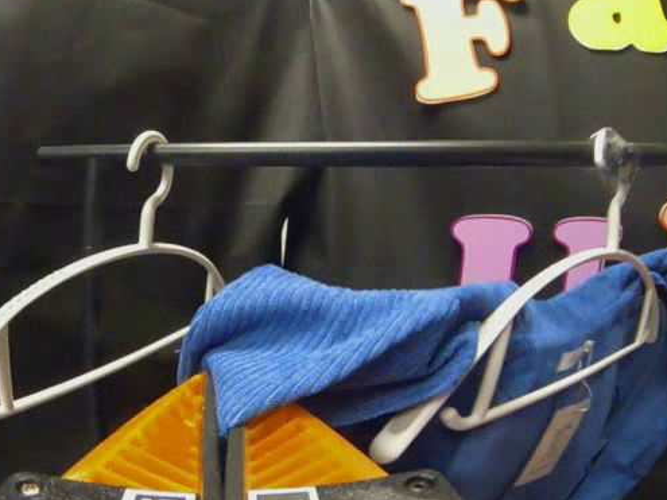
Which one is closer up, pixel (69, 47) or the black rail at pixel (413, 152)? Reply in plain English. The nearer one is the black rail at pixel (413, 152).
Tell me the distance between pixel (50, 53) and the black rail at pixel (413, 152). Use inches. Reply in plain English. approx 20.4 inches
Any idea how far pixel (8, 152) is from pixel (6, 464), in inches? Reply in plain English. Just about 20.9 inches.
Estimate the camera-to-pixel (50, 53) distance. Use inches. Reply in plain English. It's 17.0 inches away.
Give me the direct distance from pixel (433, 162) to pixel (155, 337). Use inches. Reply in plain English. Close to 21.2 inches.
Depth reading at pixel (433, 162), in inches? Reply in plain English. Roughly 10.0 inches.
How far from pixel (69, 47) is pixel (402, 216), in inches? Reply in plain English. Approximately 26.9 inches.
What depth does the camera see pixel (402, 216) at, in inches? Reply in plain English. Looks like 33.4 inches.
